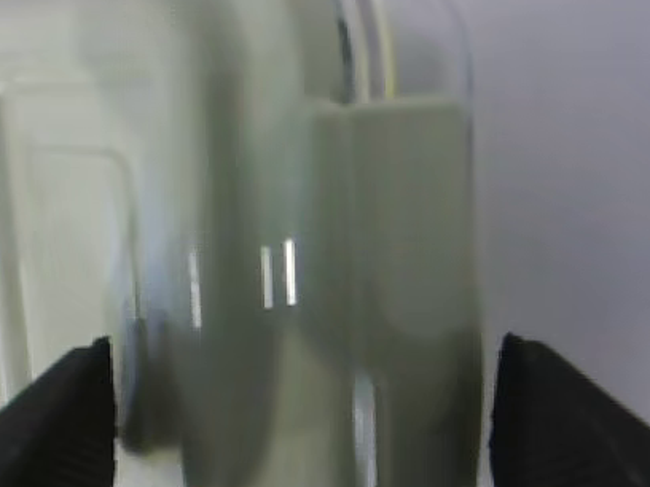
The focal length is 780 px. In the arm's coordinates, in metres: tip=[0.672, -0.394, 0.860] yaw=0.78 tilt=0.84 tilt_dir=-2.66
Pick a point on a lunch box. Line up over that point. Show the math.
Lunch box: at (227, 258)
Where the gripper would land: (300, 391)
Gap right in the image ≈ 0.003 m
Gap up in the image ≈ 0.025 m
Image right, in the arm's axes = (cos(yaw), sin(yaw)) = (cos(0.78), sin(0.78)) = (0.711, 0.703)
Image up, in the arm's axes = (-sin(yaw), cos(yaw)) = (-0.703, 0.711)
Move = gap right · image right + gap up · image up = 0.003 · (0.711, 0.703) + 0.025 · (-0.703, 0.711) = (-0.015, 0.020) m
Target = tip + move = (0.672, -0.394) + (-0.015, 0.020) = (0.657, -0.374) m
Distance to move = √((-0.015)² + 0.020²) = 0.025 m
Lined up before moving (within 0.02 m)? 0.025 ≥ 0.02, so no
